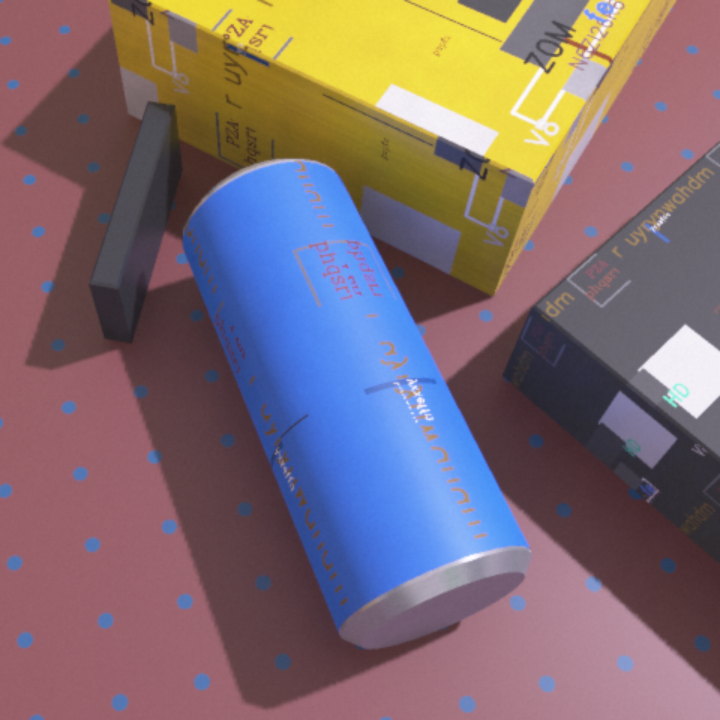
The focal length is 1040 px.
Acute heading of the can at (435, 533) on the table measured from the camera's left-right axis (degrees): 67
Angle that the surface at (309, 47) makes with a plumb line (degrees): 90
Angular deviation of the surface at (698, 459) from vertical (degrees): 0
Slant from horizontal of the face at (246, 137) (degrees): 90
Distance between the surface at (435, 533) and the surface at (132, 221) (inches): 5
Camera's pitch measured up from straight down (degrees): 28
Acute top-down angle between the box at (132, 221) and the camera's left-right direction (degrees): 81
